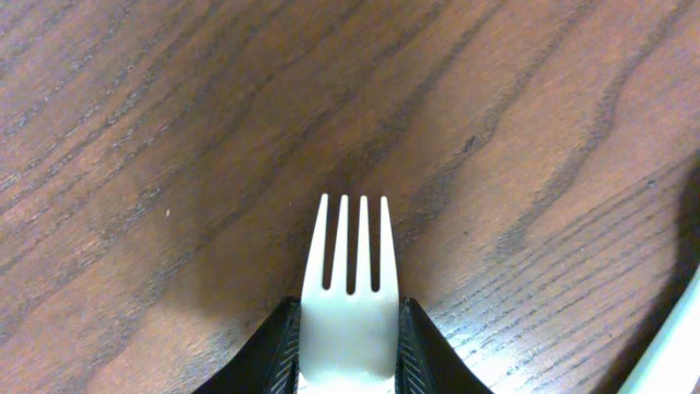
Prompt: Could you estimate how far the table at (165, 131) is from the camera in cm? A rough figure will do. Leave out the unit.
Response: 10

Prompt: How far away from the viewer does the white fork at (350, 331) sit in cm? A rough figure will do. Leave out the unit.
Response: 9

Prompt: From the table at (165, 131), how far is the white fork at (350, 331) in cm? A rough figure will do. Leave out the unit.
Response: 7

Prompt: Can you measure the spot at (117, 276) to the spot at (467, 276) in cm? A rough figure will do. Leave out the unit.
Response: 10

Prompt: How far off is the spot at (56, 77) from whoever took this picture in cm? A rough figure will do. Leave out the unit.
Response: 9

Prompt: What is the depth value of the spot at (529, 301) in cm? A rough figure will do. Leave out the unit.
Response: 10

